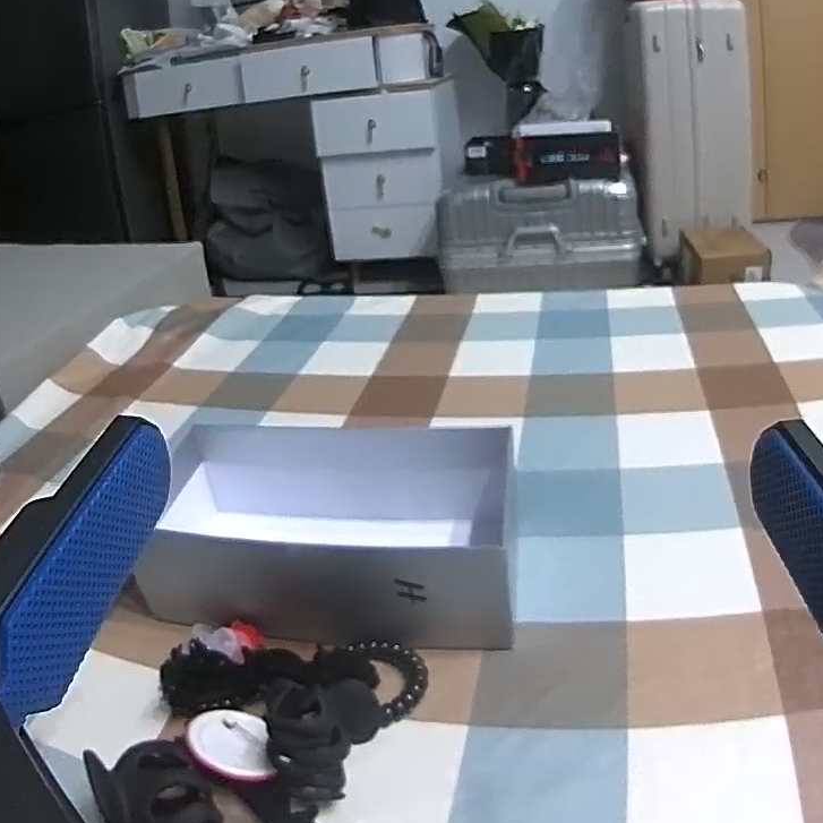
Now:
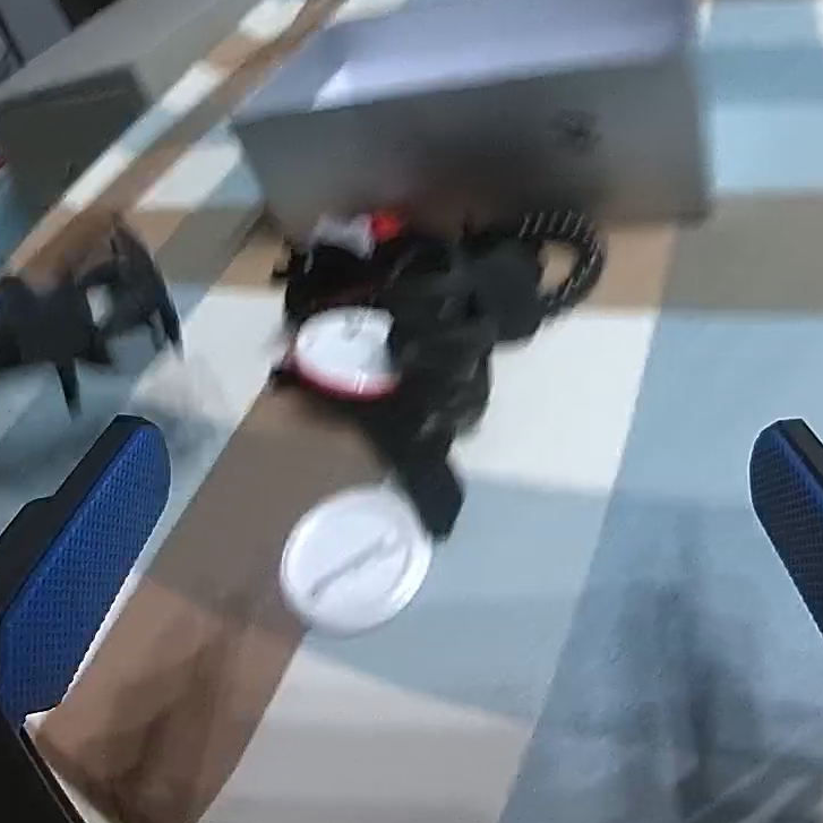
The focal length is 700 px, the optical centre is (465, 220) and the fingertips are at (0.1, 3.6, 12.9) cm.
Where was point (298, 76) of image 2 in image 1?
[167, 478]
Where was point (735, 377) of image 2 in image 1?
[530, 773]
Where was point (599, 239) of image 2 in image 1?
[422, 665]
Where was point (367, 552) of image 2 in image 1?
out of view
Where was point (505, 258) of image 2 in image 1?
[351, 685]
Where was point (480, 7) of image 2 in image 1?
[328, 441]
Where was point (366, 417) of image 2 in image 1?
[245, 793]
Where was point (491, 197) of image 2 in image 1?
[335, 625]
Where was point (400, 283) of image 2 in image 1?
[278, 714]
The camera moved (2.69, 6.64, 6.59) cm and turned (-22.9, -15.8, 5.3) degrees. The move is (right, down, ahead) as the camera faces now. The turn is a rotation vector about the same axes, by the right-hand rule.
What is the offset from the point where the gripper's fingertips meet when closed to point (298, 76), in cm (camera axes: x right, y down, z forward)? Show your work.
Same point in image 1: (167, 478)
Lens distortion: too large to triangulate
Depth by eye ≈ 31.3 cm
Right of the camera ≈ -7.7 cm
Down from the camera ≈ -6.7 cm
From the fingertips = (right, down, depth) - fingertips = (-7.7, -6.7, 31.3) - (0.1, 3.6, 12.9) = (-7.8, -10.3, 18.4) cm
Would closing now pinch that exact spot? no
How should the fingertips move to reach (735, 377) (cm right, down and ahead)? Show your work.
Same point in image 1: (530, 773)
Lens distortion: too large to triangulate
Depth by eye ≈ 17.9 cm
Right of the camera ≈ 7.4 cm
Down from the camera ≈ 4.3 cm
From the fingertips = (right, down, depth) - fingertips = (7.4, 4.3, 17.9) - (0.1, 3.6, 12.9) = (7.3, 0.7, 5.0) cm
Would closing now pinch that exact spot? no
